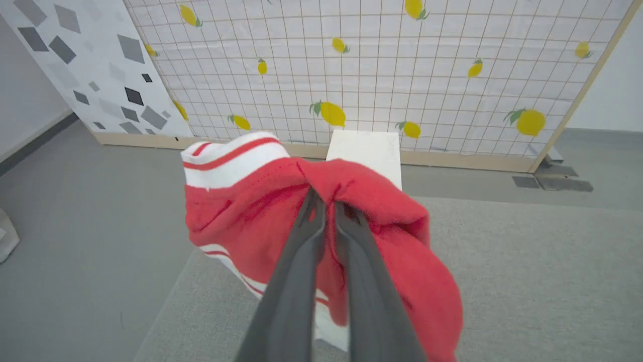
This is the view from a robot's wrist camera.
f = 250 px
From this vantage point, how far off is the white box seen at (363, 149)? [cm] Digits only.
77.3
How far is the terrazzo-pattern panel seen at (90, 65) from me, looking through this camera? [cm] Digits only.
82.9
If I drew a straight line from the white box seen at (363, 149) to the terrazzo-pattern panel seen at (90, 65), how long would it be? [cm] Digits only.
100.4
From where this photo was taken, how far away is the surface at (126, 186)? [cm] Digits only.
94.8
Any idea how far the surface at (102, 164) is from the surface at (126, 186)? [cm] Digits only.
26.4
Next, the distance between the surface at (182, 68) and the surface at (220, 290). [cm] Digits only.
76.5
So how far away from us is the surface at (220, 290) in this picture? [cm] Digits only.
28.0
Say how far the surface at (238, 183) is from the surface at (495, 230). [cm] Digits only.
32.2
